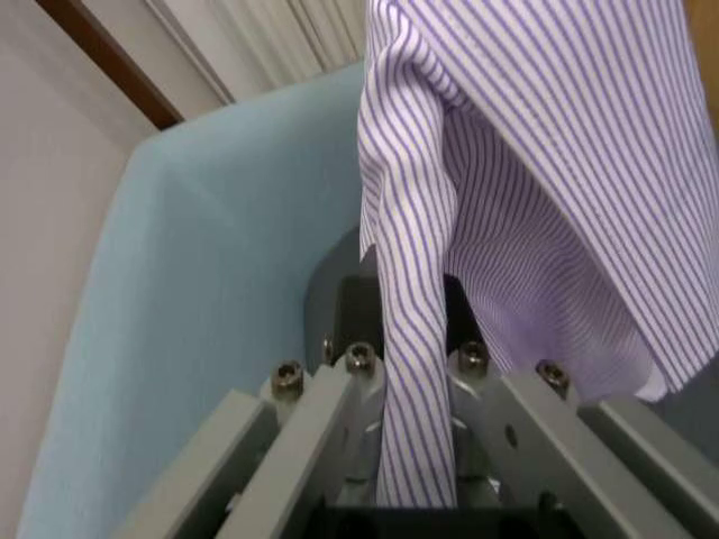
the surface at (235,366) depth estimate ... 570 millimetres
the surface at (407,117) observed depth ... 114 millimetres
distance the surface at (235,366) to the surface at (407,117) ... 521 millimetres
